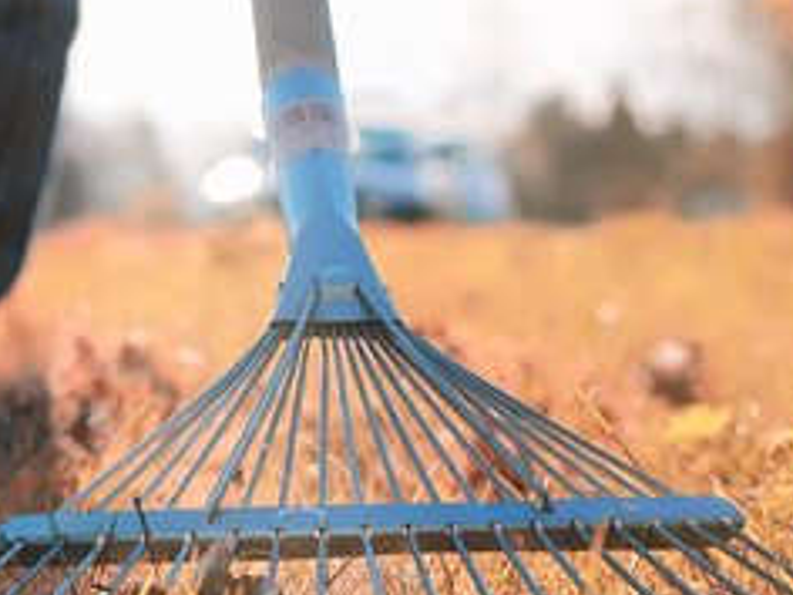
The distance from the camera to the rake tine located at 552,431 comes out to 1.27 metres.
The point at 85,539 and the point at 1,105 differ in depth, and the closer of them is the point at 85,539.
Along the camera's viewing axis, the metal rake head is 1.21 metres out.
A string stretched from the point at 344,317 to the rake tine located at 552,431 would measure 0.12 metres.
The depth at the point at 344,317 is 1.34 metres.
